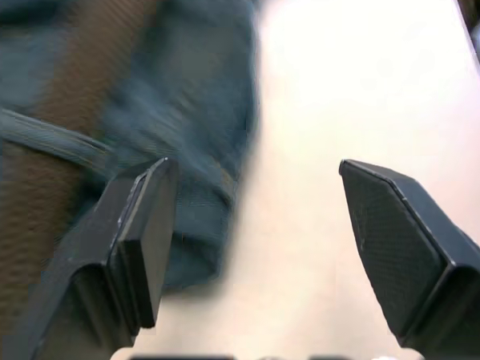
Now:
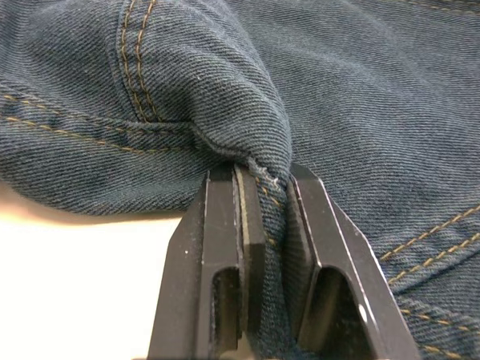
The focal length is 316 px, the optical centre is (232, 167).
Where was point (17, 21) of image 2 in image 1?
out of view
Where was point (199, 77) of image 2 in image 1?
out of view
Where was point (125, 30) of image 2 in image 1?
out of view
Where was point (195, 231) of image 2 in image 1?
on the gripper
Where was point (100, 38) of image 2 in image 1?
out of view
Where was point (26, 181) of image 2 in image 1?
out of view
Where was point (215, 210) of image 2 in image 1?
moved
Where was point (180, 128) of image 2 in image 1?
out of view
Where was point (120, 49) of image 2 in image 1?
out of view
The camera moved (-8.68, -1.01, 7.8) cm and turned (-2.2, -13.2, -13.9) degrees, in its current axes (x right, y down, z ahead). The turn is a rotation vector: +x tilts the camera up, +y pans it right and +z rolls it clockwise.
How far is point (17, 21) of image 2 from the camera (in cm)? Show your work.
In image 1: out of view, so can't triangulate
Estimated depth ≈ 10.2 cm
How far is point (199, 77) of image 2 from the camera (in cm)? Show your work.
In image 1: out of view, so can't triangulate
Estimated depth ≈ 8.3 cm
